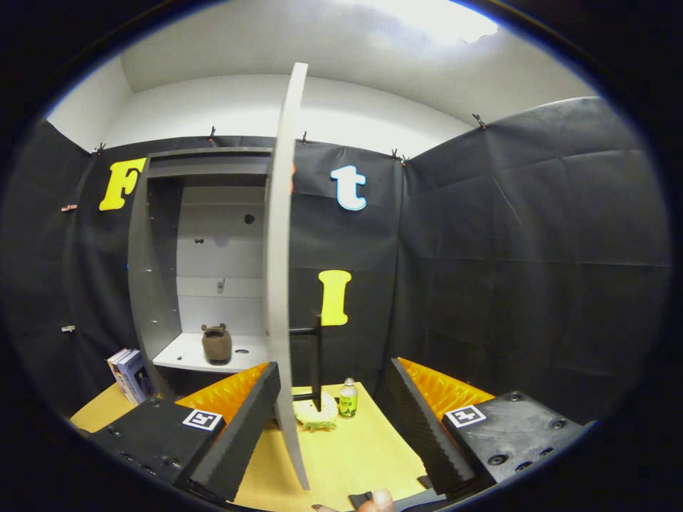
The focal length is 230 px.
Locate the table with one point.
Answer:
(359, 448)

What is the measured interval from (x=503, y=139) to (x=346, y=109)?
0.977 meters

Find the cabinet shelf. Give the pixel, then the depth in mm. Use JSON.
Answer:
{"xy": [188, 355], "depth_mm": 479}

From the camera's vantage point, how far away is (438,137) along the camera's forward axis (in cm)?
137.3

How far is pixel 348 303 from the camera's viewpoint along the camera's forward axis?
113.9 cm

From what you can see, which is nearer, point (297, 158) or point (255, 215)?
point (255, 215)

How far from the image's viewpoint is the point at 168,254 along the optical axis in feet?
1.955

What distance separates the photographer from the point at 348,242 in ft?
3.736

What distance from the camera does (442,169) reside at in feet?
2.988

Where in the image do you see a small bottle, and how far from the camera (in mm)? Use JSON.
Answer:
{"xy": [348, 398], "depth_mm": 632}

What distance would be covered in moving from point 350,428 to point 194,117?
1.719 m

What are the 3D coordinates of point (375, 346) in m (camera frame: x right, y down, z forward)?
(0.186, 0.563, 1.170)

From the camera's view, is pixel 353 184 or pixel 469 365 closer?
pixel 469 365

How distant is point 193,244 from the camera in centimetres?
68.0

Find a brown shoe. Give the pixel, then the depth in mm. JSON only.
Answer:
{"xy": [217, 344], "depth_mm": 481}

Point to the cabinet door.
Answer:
[283, 270]

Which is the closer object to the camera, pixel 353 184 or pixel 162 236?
pixel 162 236

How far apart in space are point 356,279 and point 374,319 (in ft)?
0.890

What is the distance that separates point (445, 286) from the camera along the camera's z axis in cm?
88.0

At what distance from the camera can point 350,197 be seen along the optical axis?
44.99 inches

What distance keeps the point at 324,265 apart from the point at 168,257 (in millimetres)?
693

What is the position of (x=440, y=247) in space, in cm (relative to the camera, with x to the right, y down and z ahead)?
(42.0, -4.3, 92.6)
